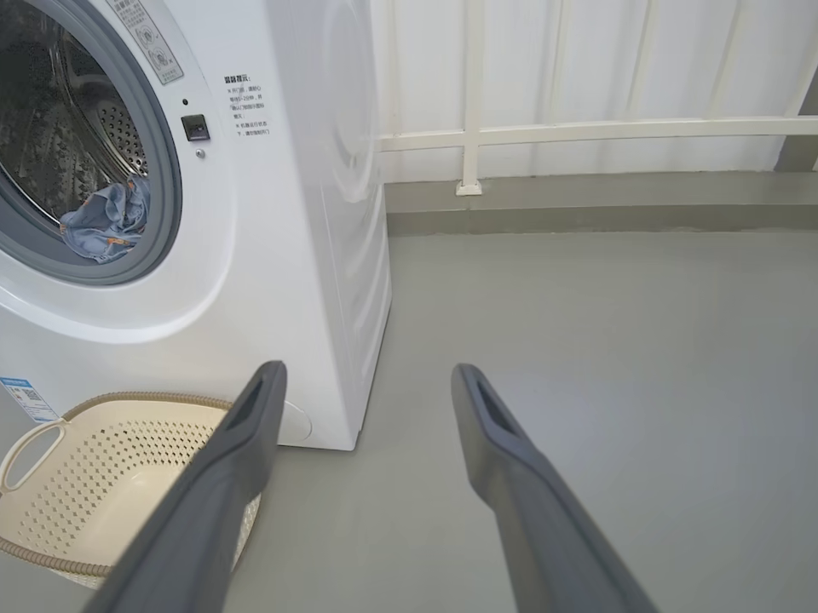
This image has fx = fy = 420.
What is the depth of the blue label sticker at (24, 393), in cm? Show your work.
Actual size: about 9.2 cm
Edge pixels: (11, 378), (48, 421)
Apparent size = sqrt((48 - 11)^2 + (421 - 378)^2) = 57 px
Distance = focal length * actual size / apparent size = 420 * 9.2 / 57 = 67.8 cm
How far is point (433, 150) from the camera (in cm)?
104.5
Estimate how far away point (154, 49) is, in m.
0.335
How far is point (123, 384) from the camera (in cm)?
57.6
